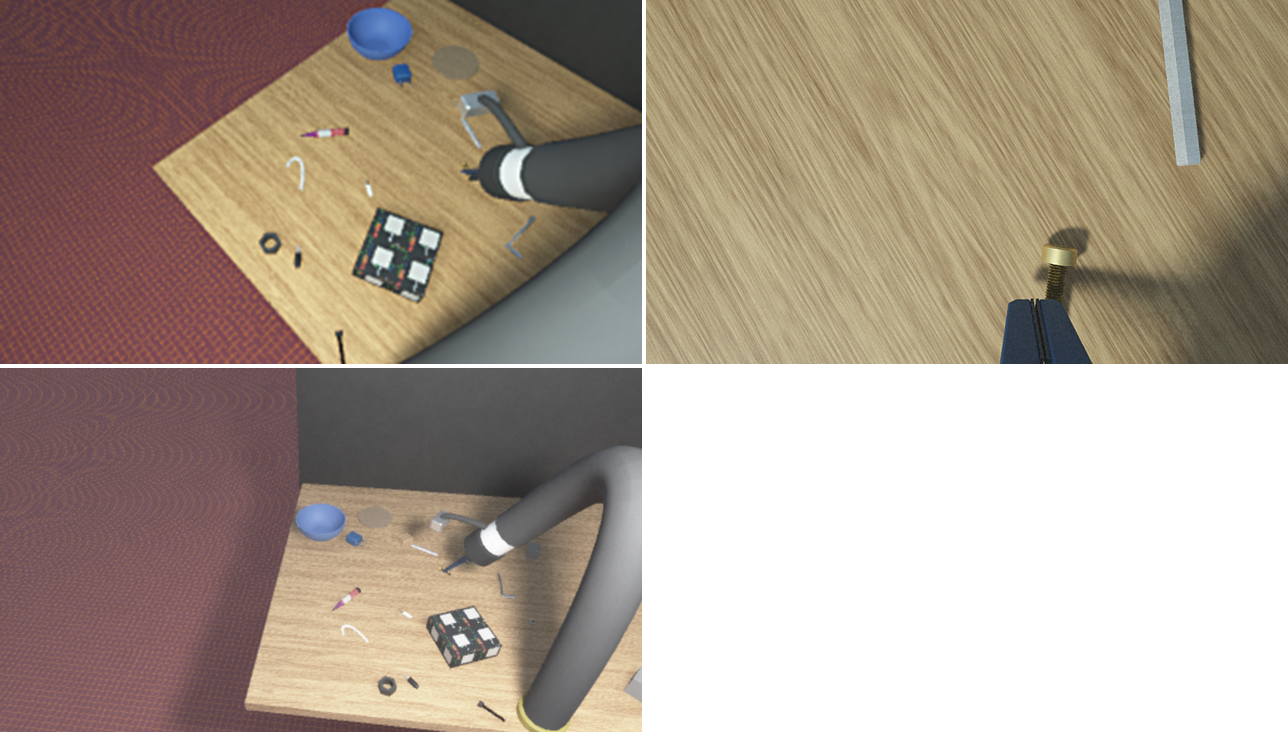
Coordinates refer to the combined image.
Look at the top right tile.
If the hand keeps moving straight where it points, how far until the fingertips are level with the bolt? (in inches)
Roughly 0.4 in ahead of the tips.

how far do the fingers have to go forward to get to the driver bit
(in inches)
Around 1.6 in forward.

Along the gripper frame's vertical axis, how far is the driver bit from where the gripper points? (in inches)
Target offset 2.3 in up.

Which way and how far, horizontally and vertically, to line the fingers up with the bolt? (in inches)
Translate 0.3 in to the right and 0.2 in up.

